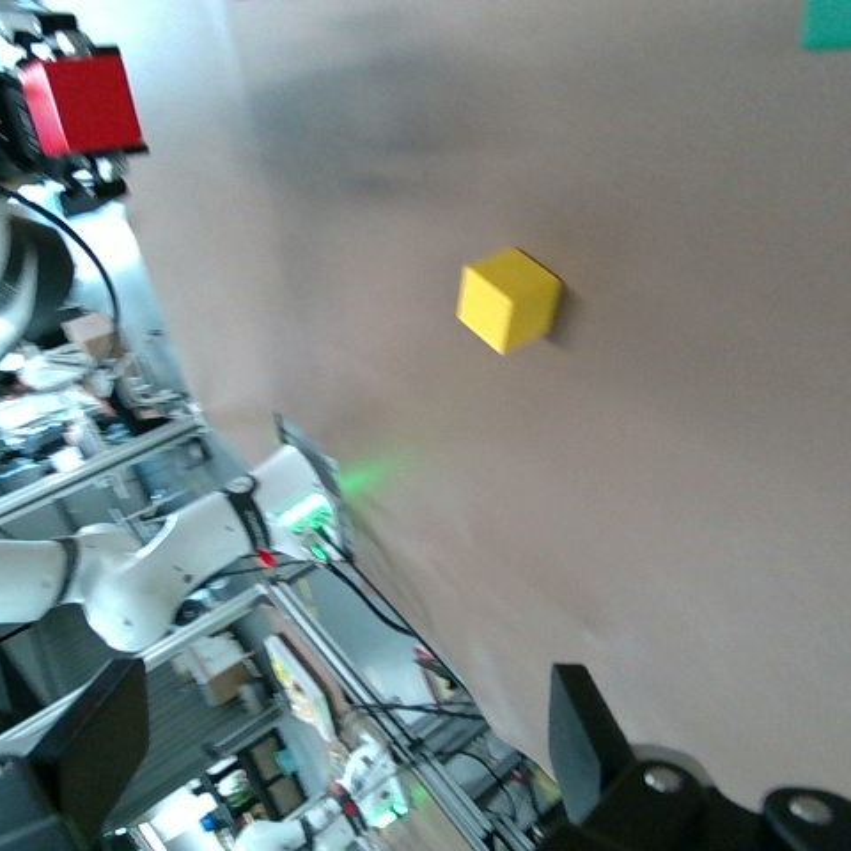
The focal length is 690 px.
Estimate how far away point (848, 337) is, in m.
0.338
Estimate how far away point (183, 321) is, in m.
1.367
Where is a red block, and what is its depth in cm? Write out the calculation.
Pixel: (80, 98)
Edge pixels: (30, 112), (132, 99)
Size in pixels = √((132 - 30)² + (112 - 99)²) = 103 px
Physical size ≈ 6.0 cm
Distance = focal length · physical size / size in pixels = 690 · 6.0 / 103 = 40.2 cm
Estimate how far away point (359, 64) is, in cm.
54.9
